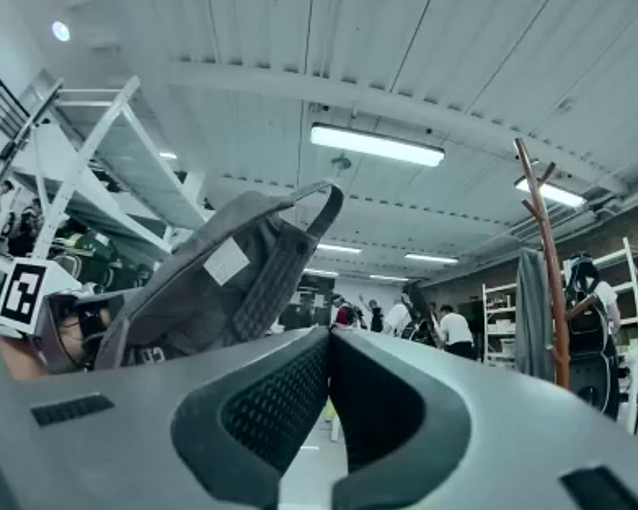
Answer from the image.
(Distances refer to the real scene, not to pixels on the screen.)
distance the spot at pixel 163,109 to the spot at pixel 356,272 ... 441 centimetres
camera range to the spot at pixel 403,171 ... 269 centimetres
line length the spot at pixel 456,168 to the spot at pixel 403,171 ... 62 centimetres
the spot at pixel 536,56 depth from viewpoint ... 99 centimetres
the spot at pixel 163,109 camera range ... 198 centimetres
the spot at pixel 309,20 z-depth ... 115 centimetres
